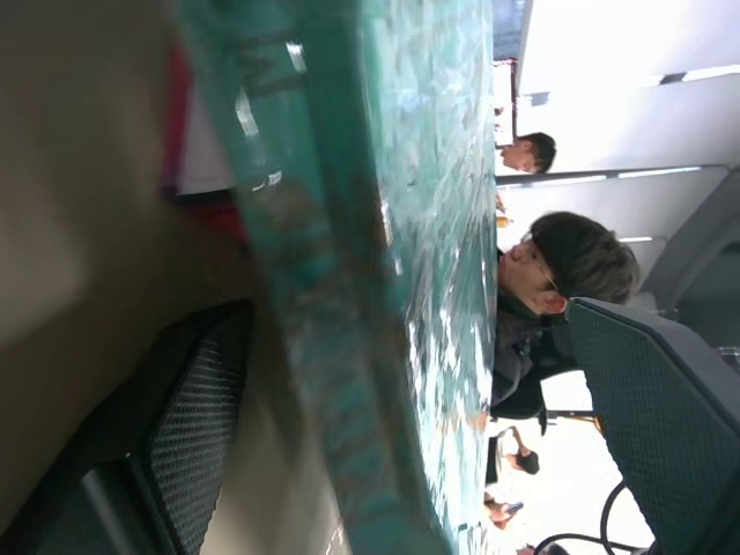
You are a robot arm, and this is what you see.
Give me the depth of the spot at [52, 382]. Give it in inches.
Maybe 2.5 in.

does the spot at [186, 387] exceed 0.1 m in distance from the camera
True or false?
false

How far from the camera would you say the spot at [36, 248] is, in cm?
About 6.3 cm from the camera.

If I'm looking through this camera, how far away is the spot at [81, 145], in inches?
It's about 2.8 in away.

